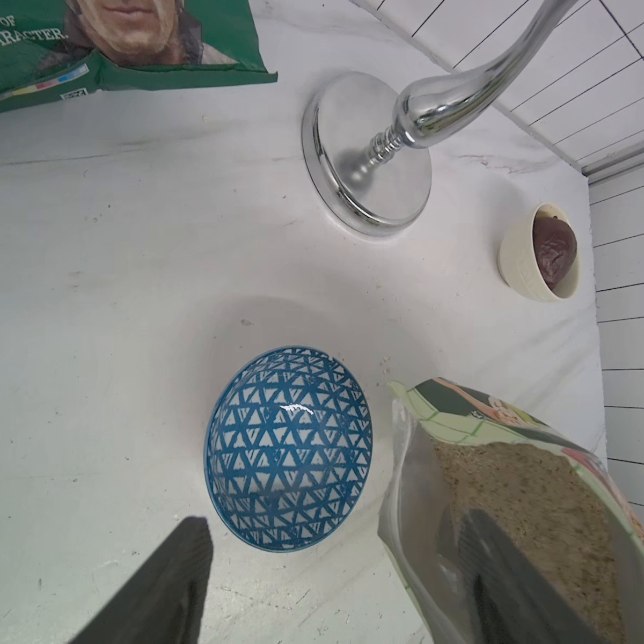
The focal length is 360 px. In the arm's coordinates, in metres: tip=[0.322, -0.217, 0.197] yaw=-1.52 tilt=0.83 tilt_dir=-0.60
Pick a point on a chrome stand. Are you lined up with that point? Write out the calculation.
Chrome stand: pixel (375, 193)
Going straight down, the gripper lands at: (167, 441)
Error right in the image ≈ 0.166 m
Error up in the image ≈ 0.200 m
Image right, in the arm's axes = (cos(yaw), sin(yaw)) = (cos(-1.52), sin(-1.52)) = (0.051, -0.999)
Image up, in the arm's axes = (-sin(yaw), cos(yaw)) = (0.999, 0.051)
Move = error right · image right + error up · image up = 0.166 · (0.051, -0.999) + 0.200 · (0.999, 0.051) = (0.208, -0.156) m
Goal = tip + move = (0.322, -0.217) + (0.208, -0.156) = (0.530, -0.373) m
Length of the move = √(0.208² + (-0.156)²) = 0.260 m
Lined up (within 0.02 m)? 0.260 ≥ 0.02, so no
